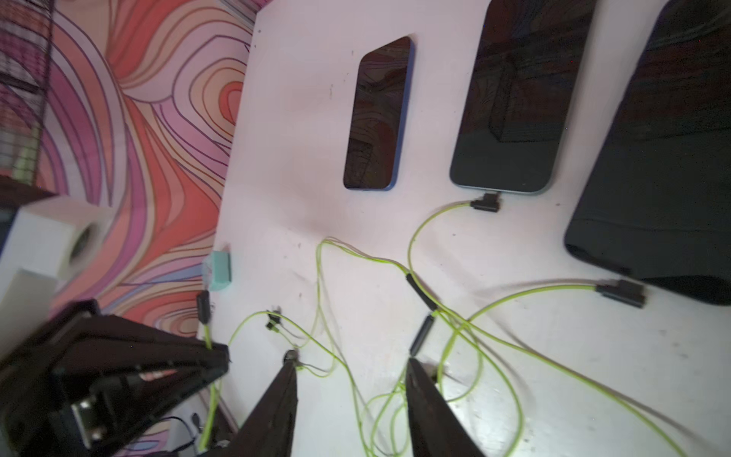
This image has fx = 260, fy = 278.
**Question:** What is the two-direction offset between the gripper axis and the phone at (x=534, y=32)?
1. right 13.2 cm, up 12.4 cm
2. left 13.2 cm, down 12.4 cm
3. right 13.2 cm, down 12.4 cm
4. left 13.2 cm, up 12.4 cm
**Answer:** 1

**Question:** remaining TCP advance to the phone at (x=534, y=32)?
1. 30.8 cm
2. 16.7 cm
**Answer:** 2

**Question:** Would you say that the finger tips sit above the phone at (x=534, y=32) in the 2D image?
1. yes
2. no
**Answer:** 2

